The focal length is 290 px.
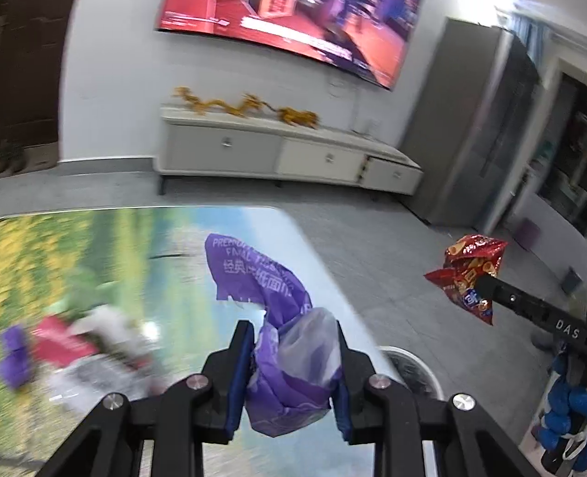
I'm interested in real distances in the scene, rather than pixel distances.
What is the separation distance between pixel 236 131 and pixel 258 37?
55.2cm

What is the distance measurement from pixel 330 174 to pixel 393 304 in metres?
0.91

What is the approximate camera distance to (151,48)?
1067 mm

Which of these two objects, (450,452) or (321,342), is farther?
(321,342)

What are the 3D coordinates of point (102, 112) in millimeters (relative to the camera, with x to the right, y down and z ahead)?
(-1013, -692, 1156)

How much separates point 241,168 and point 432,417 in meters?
1.48

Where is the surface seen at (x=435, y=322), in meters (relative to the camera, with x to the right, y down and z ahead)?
(0.642, 0.371, 1.123)

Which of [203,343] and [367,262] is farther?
[367,262]

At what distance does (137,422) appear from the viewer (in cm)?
5.8

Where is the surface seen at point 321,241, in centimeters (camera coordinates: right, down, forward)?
(13.5, 1.2, 139.1)

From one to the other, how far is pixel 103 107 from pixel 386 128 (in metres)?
1.97

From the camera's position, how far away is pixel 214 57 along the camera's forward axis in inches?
49.00

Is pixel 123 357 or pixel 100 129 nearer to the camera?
pixel 123 357

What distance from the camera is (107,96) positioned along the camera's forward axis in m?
1.12

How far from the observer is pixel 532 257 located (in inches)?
106.21

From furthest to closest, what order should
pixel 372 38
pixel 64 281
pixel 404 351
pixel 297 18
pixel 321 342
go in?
pixel 372 38 > pixel 297 18 > pixel 404 351 > pixel 64 281 > pixel 321 342

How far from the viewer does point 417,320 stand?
3.622 ft

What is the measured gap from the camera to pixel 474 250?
0.20m

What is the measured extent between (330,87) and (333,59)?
0.714 ft

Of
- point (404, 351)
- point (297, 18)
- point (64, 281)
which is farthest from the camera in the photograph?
point (297, 18)

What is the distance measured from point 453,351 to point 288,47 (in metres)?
1.71

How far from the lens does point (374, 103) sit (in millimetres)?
1858

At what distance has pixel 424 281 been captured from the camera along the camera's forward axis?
1.38 m
